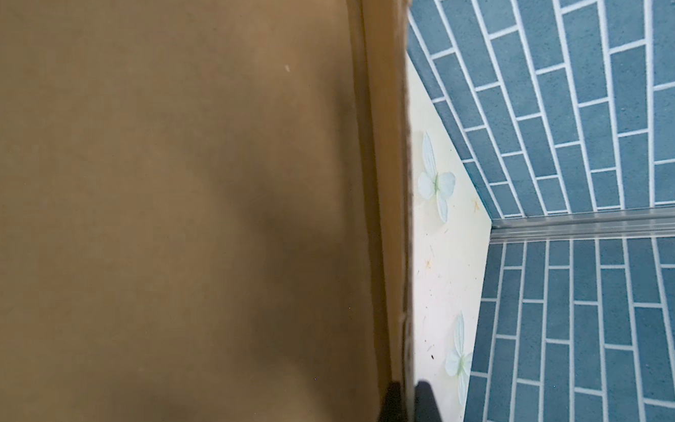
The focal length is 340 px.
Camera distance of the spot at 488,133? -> 49.9 cm
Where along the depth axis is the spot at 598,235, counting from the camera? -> 54.9 cm
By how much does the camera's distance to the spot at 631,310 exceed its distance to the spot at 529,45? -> 9.4 cm
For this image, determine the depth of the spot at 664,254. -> 47.7 cm
